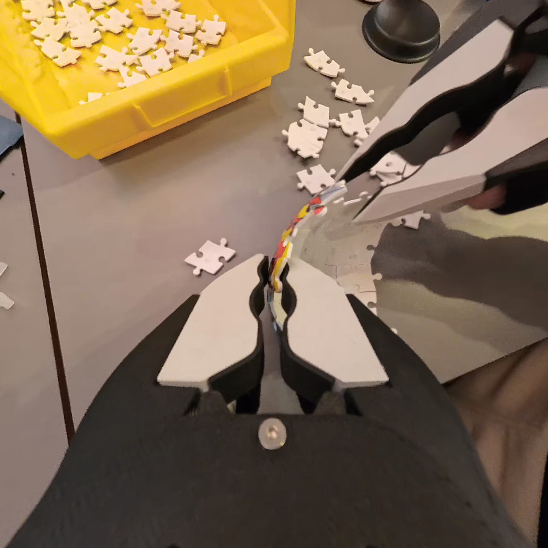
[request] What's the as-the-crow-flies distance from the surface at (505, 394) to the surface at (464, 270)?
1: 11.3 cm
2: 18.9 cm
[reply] 1: 11.3 cm
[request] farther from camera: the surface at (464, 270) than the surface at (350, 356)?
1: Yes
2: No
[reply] 1: Yes
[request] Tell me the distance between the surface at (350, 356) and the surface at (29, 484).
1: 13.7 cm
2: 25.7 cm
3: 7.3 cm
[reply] 2: 25.7 cm
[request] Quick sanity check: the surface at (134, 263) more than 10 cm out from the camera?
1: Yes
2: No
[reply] 1: Yes
